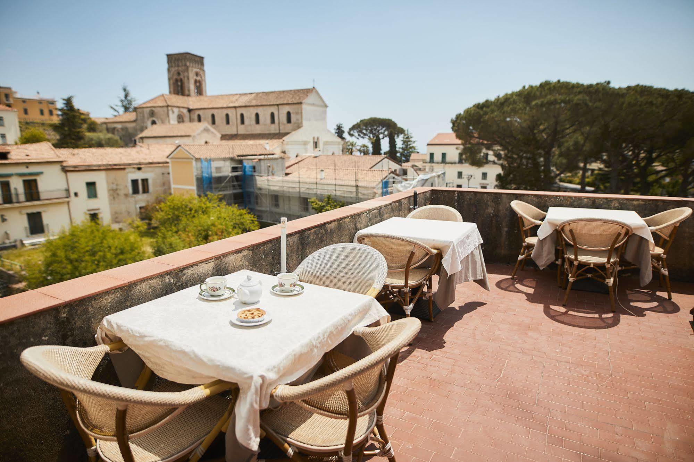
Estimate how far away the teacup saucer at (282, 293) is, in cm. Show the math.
Edges: (270, 291), (303, 289)
Actual size ≈ 17.9 cm
Size in pixels = √((303 − 270)² + (291 − 289)²) = 33 px
Focal length ≈ 400 px
Depth = focal length × actual size / size in pixels = 400 × 17.9 / 33 = 217.0 cm
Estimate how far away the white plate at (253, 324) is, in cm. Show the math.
Edges: (230, 320), (272, 320)
Actual size ≈ 18.1 cm
Size in pixels = 272 − 230 = 42 px
Depth = focal length × actual size / size in pixels = 400 × 18.1 / 42 = 172.4 cm
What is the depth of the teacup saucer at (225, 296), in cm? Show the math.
Edges: (198, 297), (235, 291)
Actual size ≈ 18.7 cm
Size in pixels = √((235 − 198)² + (297 − 291)²) = 37 px
Depth = focal length × actual size / size in pixels = 400 × 18.7 / 37 = 202.2 cm
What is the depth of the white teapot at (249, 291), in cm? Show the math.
Edges: (249, 275), (249, 304)
Actual size ≈ 14.2 cm
Size in pixels = 304 − 275 = 29 px
Depth = focal length × actual size / size in pixels = 400 × 14.2 / 29 = 195.9 cm
